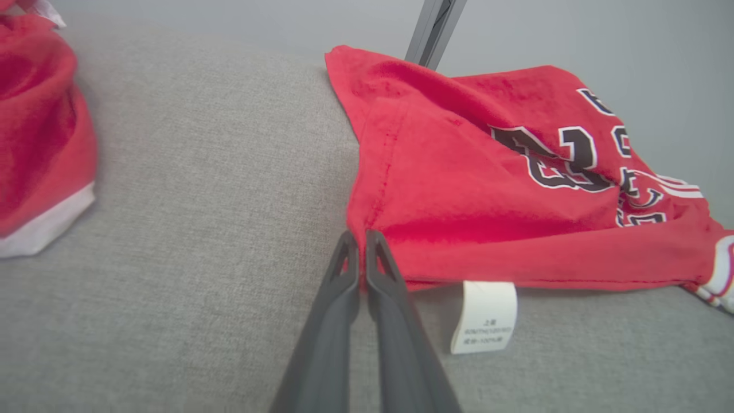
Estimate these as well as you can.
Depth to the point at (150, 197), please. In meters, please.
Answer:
0.137 m
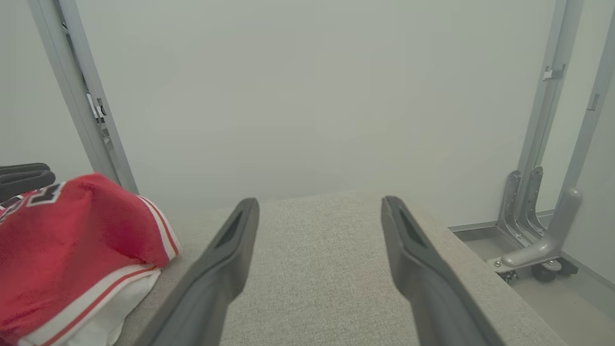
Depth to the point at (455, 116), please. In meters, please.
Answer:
0.730 m
